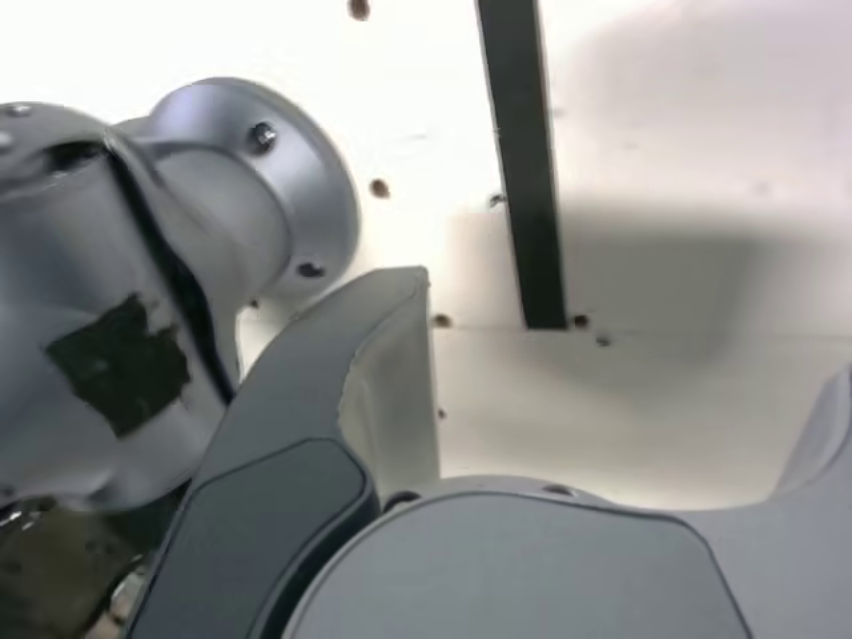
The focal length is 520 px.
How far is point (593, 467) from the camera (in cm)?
28.1
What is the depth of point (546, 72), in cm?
17.3
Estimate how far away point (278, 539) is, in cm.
6.2
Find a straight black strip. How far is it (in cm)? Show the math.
Position in the image: (522, 161)
Edge pixels: (501, 167), (552, 161)
Span in the image = sqrt((552 - 501)^2 + (167 - 161)^2) = 51 px
True span ≈ 1.9 cm
Distance from the camera = focal length * true span / span in the image = 520 * 1.9 / 51 = 19.4 cm
